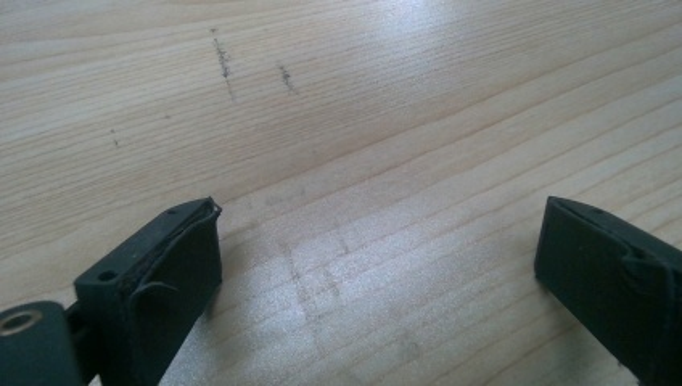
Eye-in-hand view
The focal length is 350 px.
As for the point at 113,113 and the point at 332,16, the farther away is the point at 332,16.
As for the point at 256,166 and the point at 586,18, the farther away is the point at 586,18.
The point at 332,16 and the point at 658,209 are 14 cm apart.
